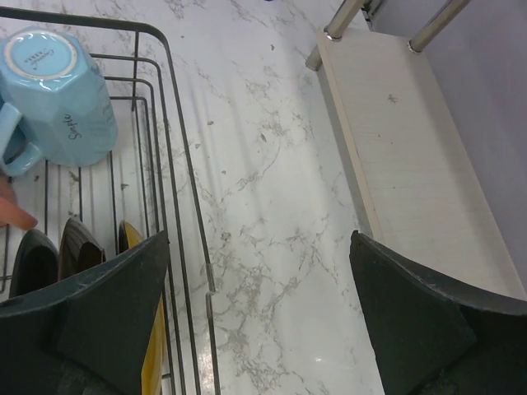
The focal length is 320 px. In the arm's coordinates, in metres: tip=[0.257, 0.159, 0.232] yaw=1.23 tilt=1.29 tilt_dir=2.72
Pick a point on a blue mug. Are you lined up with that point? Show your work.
Blue mug: at (58, 94)
Spot straight below the gripper: (201, 297)
Offset right in the image ≈ -0.132 m
Offset up in the image ≈ 0.127 m
Image right, in the arm's axes = (cos(yaw), sin(yaw)) = (cos(1.23), sin(1.23)) = (0.334, 0.942)
Image up, in the arm's axes = (-sin(yaw), cos(yaw)) = (-0.942, 0.334)
Move = offset right × image right + offset up × image up = -0.132 × (0.334, 0.942) + 0.127 × (-0.942, 0.334) = (-0.164, -0.082) m
New position = tip + move = (0.257, 0.159) + (-0.164, -0.082) = (0.093, 0.077) m
Length of the move = √((-0.164)² + (-0.082)²) = 0.183 m
Lined up (within 0.02 m)? 0.183 ≥ 0.02, so no
